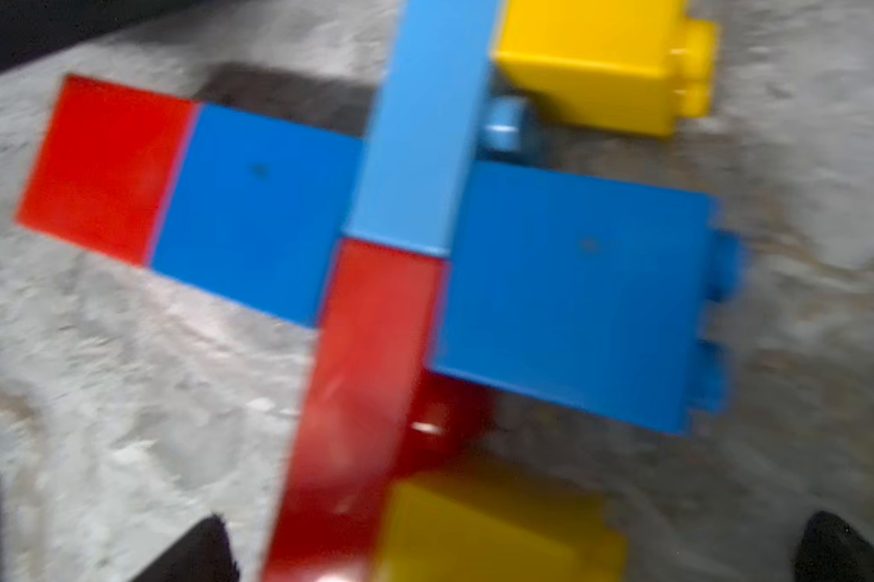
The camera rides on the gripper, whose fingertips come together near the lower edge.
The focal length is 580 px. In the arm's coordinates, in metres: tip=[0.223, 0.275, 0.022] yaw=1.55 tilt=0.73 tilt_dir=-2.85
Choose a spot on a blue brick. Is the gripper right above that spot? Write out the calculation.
Blue brick: pixel (436, 90)
Spot straight below the gripper: (525, 555)
Gap right in the picture ~ -0.011 m
Gap up in the picture ~ 0.071 m
Picture right, in the arm's axes = (cos(yaw), sin(yaw)) = (cos(1.55), sin(1.55)) = (0.021, 1.000)
Picture up, in the arm's axes = (-sin(yaw), cos(yaw)) = (-1.000, 0.021)
Move = gap right * picture right + gap up * picture up = -0.011 * (0.021, 1.000) + 0.071 * (-1.000, 0.021) = (-0.071, -0.010) m
Goal = tip + move = (0.223, 0.275) + (-0.071, -0.010) = (0.152, 0.265) m
Length of the move = sqrt((-0.071)**2 + (-0.010)**2) = 0.072 m
Lined up (within 0.02 m)? 0.072 >= 0.02, so no
